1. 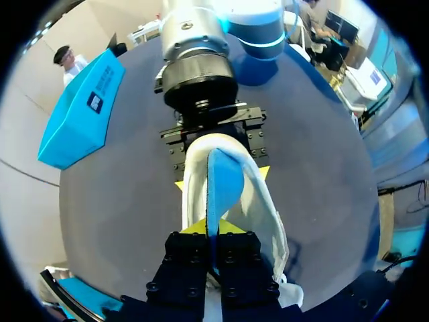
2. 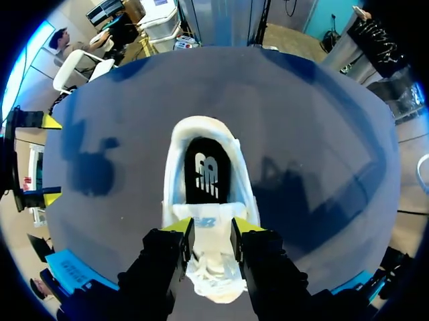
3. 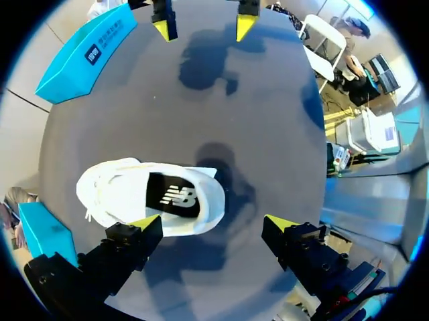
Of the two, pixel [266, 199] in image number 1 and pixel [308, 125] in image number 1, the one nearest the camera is pixel [266, 199] in image number 1.
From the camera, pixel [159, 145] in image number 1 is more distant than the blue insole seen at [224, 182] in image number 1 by 5.9 inches.
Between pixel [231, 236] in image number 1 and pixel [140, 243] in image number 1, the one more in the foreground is pixel [231, 236] in image number 1.
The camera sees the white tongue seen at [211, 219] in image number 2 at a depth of 4.6 inches.
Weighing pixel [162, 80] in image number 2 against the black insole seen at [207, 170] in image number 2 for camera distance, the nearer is the black insole seen at [207, 170] in image number 2.
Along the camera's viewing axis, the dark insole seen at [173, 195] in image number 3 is 7.6 inches out.
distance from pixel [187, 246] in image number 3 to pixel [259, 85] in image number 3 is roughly 14.2 inches
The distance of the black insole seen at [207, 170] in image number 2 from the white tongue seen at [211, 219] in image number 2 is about 2.8 inches.
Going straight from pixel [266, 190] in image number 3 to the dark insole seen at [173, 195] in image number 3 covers 6.4 inches.
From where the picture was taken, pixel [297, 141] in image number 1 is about 8.8 inches away.
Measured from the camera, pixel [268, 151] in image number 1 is 8.9 inches away.
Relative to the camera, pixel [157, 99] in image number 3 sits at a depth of 10.0 inches.
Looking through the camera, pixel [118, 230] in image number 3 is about 2.4 inches away.
